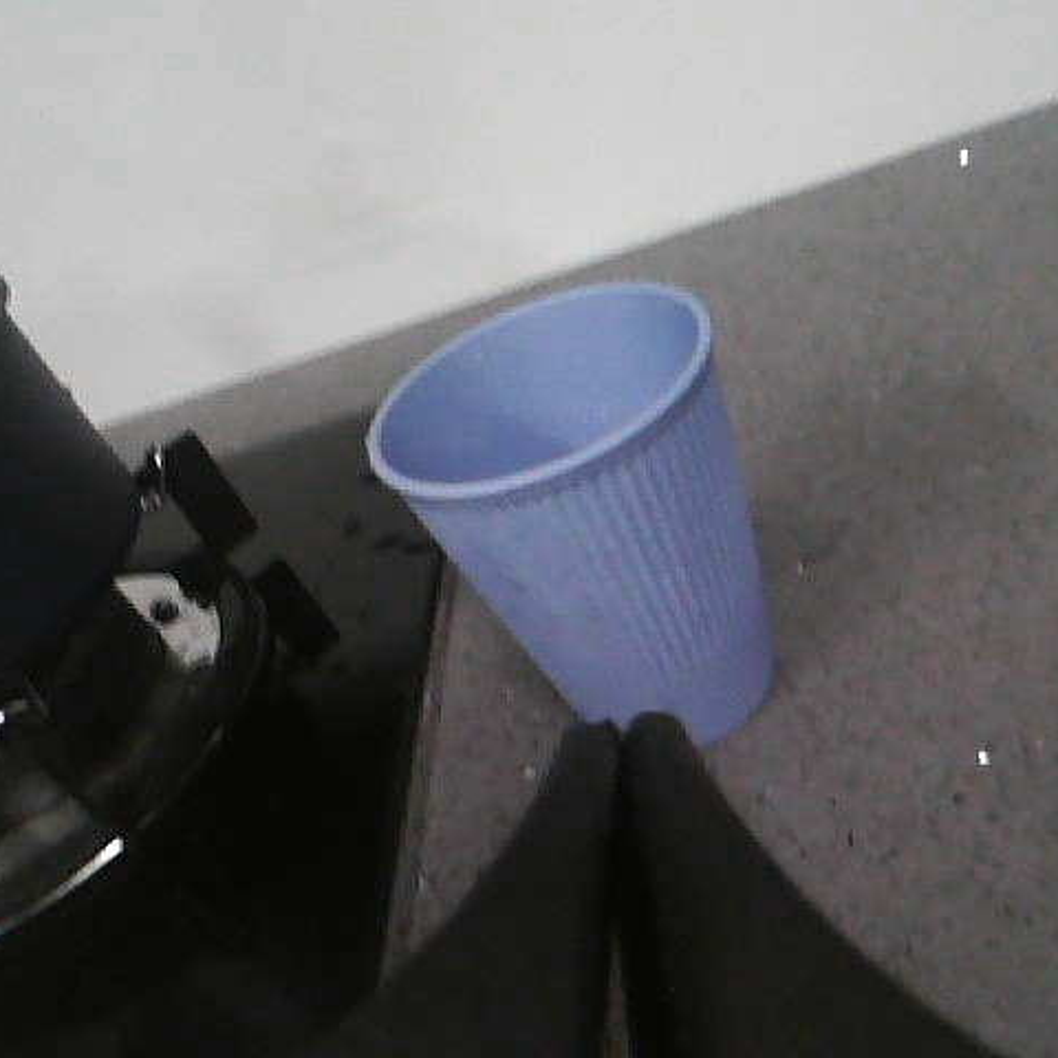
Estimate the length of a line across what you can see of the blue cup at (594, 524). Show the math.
True span: about 7.1 cm
Endpoints: (448, 556), (745, 493)
Span in pixels = sqrt((745 - 448)^2 + (556 - 493)^2) = 304 px
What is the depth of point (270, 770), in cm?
33.0
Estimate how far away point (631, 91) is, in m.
0.54
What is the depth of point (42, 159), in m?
0.54
